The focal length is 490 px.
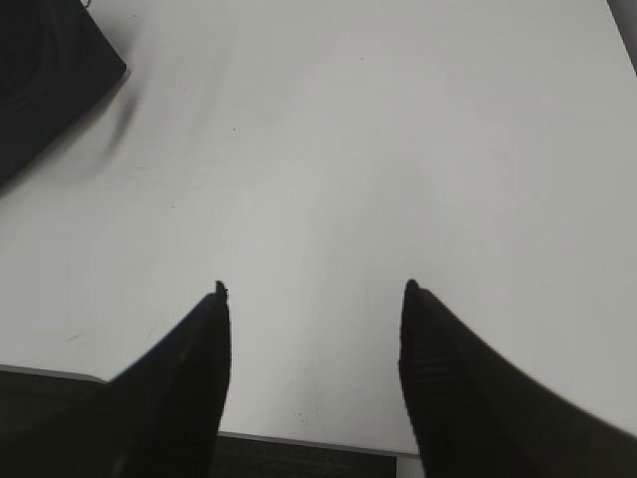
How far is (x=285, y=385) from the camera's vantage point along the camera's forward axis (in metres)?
0.329

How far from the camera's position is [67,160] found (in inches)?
17.14

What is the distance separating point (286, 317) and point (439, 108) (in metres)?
0.263

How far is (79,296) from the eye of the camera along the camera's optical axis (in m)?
0.362

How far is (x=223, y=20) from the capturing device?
556mm

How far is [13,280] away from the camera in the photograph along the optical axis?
368 millimetres

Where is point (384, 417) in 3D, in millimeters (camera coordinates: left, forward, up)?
(-42, 319, -128)

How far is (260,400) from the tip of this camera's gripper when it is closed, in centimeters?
22.6

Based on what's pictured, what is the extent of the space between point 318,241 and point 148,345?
0.481 feet

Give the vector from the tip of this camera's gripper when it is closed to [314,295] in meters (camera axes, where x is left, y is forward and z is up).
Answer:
(0.004, 0.246, -0.031)

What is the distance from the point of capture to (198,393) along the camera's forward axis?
0.299ft

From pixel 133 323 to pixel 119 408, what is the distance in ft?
0.990

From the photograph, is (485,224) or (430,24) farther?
(430,24)

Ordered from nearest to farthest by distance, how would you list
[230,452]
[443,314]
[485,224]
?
[443,314]
[230,452]
[485,224]

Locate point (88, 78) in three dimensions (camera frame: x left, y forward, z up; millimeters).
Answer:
(210, 445, 129)

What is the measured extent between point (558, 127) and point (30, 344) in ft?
1.576

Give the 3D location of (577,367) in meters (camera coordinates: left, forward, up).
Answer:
(-0.178, 0.340, -0.102)

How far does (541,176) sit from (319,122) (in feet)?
0.679

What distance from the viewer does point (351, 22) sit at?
1.837ft

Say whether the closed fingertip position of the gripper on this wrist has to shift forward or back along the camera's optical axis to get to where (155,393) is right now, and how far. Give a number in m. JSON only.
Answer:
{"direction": "back", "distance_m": 0.045}

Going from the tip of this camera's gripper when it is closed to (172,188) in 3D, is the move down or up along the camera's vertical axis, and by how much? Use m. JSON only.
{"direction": "up", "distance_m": 0.053}

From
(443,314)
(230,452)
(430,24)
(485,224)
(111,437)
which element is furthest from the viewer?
(430,24)

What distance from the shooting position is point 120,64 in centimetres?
49.3

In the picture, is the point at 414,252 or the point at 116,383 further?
the point at 414,252

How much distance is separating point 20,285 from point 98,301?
6.1cm

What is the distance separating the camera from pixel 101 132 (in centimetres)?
45.5
